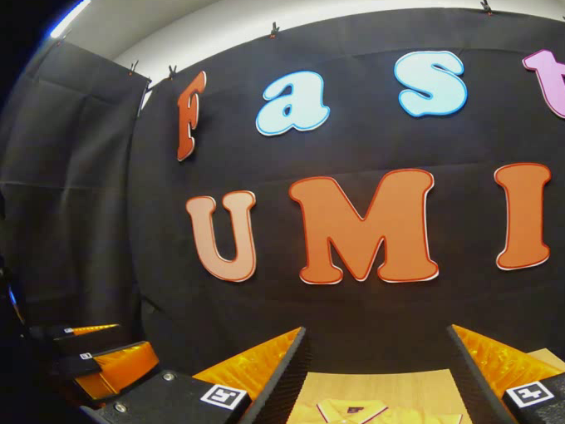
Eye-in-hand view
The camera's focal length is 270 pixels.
Q: camera to point [363, 267] distance pls
Measure in inches. No need to be exact. Reply in plain English.
A: I'd estimate 23 inches.
Q: Need the farther of point [307, 309] and point [547, 198] from the camera. Reply in plain English.
A: I'd go with point [307, 309].
Q: camera to point [220, 304] distance pls
Measure in inches. No need to be exact. Reply in plain English.
A: Around 31 inches.
Q: Please report the distance between the lens and point [278, 244]. Measure in inches. No need to be exact. Reply in plain English.
A: It's roughly 27 inches from the lens.
Q: distance from camera to point [542, 264]? Measure in inches. No need to be exact. Reply in plain English.
A: The depth is 16 inches.
